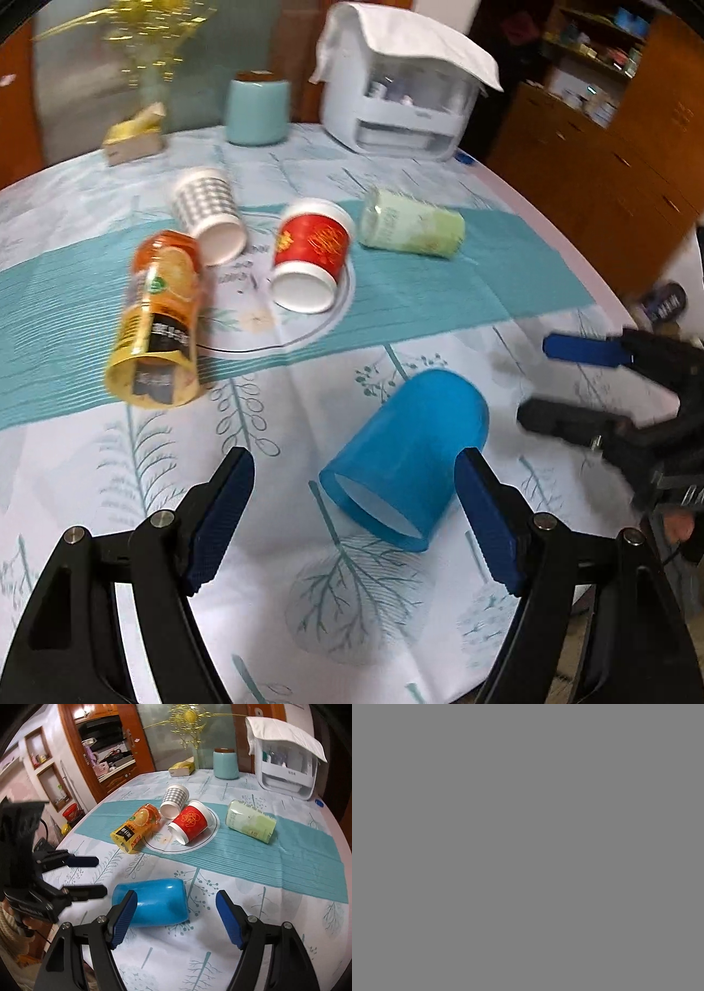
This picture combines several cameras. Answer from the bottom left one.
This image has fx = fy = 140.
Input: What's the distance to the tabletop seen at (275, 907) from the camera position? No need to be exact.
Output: 6 inches
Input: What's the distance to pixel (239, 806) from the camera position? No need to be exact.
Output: 9 inches
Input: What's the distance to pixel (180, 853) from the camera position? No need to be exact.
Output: 11 inches
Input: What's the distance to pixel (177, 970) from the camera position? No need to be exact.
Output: 6 inches
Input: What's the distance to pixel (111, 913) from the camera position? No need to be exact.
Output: 3 inches
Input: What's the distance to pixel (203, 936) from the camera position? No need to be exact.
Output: 7 inches
